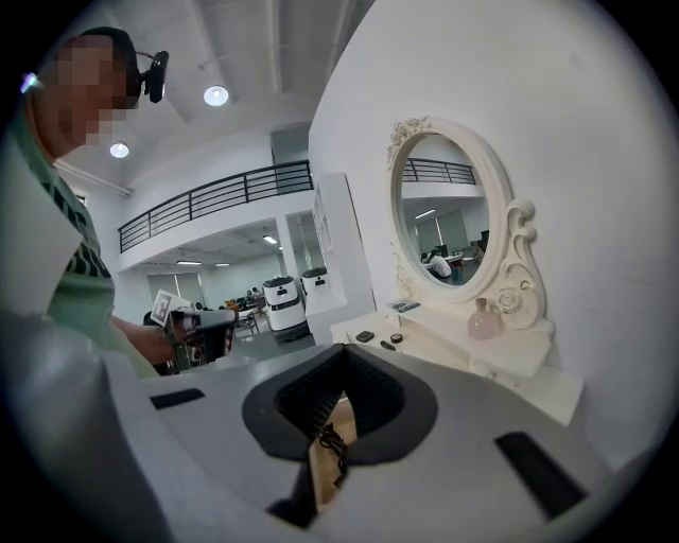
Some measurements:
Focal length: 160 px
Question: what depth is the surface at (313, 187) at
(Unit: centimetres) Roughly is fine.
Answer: About 349 cm.

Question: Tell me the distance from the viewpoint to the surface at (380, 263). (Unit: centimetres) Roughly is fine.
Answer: Looks like 113 cm.

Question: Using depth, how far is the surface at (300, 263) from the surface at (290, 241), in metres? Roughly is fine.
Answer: Close to 1.16 m.

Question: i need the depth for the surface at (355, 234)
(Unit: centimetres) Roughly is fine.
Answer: 138 cm or so.

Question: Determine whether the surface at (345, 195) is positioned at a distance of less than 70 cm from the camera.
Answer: Nope.

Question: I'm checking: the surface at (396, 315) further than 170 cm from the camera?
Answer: Nope.

